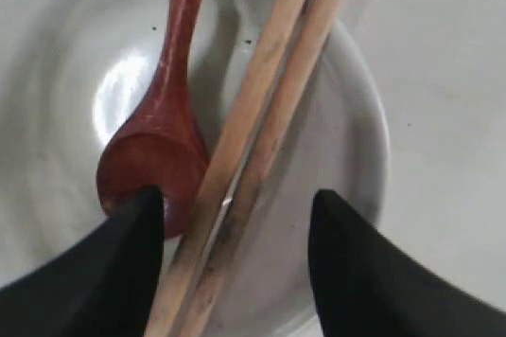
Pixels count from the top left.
Looking at the front of a transparency of this image, is the chopsticks at column 287, row 76 on the right or left of the spoon at column 160, row 152?
right
A mislabeled point sits on the spoon at column 160, row 152 although it was supposed to mark the chopsticks at column 287, row 76. Is the mistake an offset to the left or right?
left
